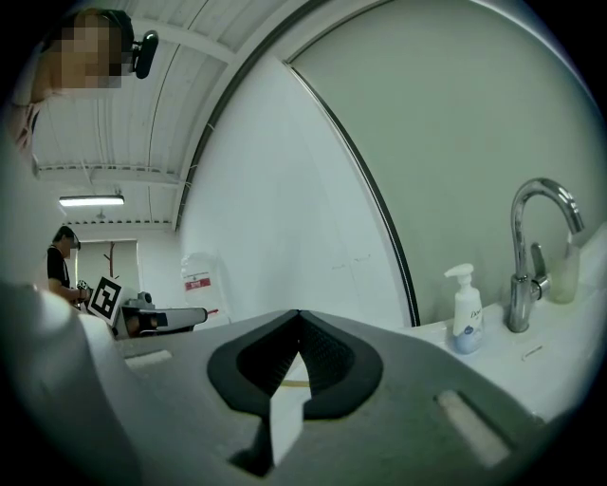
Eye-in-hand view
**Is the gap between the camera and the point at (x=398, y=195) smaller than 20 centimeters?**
no

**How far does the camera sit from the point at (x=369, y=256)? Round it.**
approximately 32 centimeters

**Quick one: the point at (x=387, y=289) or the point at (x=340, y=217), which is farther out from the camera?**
the point at (x=340, y=217)

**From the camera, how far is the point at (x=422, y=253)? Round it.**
approximately 31 centimeters

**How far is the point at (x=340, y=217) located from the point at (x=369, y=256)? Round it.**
approximately 13 centimeters

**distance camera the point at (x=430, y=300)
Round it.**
approximately 29 centimeters

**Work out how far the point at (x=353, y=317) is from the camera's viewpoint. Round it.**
approximately 35 centimeters

